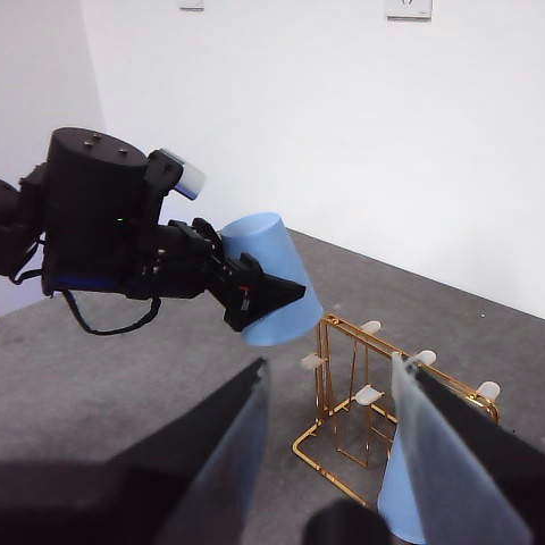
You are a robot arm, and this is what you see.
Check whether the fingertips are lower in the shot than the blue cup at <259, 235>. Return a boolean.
true
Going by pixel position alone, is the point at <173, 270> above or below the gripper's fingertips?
above
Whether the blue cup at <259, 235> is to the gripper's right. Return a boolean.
false
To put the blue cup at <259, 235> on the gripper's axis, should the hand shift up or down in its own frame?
down
